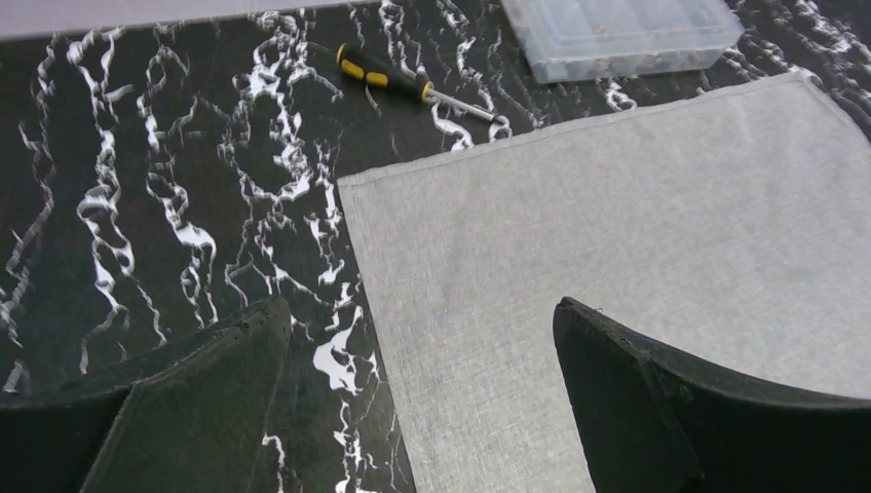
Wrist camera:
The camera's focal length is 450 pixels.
Input: Given the gripper's current pointing direction, how far ahead of the fingertips is the cloth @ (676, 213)?
Output: 17.7 cm
Input: How far must I translate sideways so my jaws align with the cloth?
Output: right: 20.9 cm
